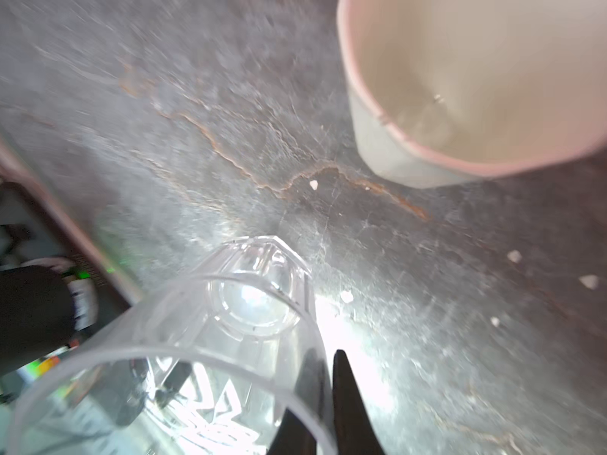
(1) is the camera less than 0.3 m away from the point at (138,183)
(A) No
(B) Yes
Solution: B
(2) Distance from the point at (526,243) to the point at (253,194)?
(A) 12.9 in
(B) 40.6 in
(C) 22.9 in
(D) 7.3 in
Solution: D
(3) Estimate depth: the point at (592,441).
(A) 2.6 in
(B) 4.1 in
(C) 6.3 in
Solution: C
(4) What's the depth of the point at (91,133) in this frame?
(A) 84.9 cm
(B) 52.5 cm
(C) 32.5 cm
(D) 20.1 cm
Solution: D
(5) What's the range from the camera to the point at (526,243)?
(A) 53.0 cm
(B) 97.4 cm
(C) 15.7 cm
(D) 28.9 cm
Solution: C
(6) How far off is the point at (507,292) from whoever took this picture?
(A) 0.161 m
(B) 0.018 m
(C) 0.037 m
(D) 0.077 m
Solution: A
